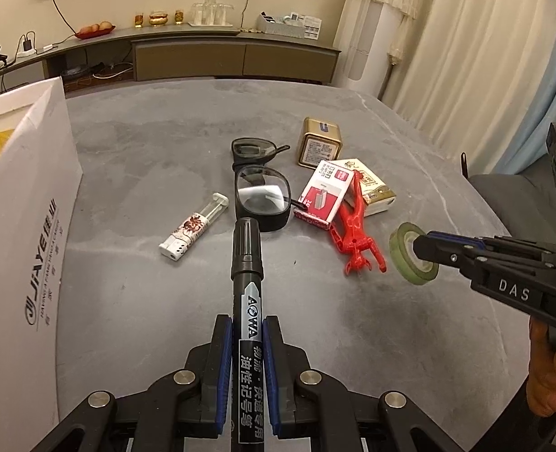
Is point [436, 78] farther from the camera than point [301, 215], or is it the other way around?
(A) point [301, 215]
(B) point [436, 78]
B
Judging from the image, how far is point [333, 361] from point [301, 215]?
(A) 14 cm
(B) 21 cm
A
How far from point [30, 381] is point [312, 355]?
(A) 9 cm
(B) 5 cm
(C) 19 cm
C
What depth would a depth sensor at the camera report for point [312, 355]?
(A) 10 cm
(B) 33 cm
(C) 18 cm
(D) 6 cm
C
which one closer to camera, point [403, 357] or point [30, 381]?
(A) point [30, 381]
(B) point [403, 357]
A
